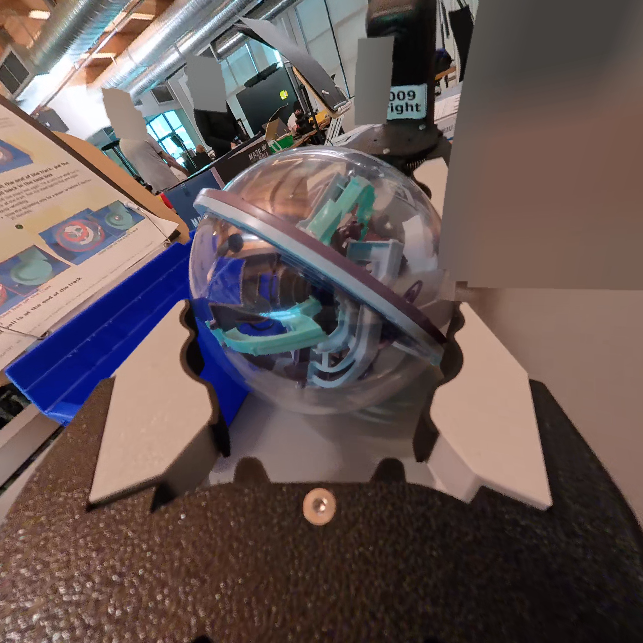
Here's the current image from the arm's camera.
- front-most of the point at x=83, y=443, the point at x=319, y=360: the point at x=83, y=443
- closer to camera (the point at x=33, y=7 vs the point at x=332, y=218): the point at x=332, y=218
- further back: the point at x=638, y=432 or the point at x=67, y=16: the point at x=67, y=16
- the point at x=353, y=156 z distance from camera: 0.127 m
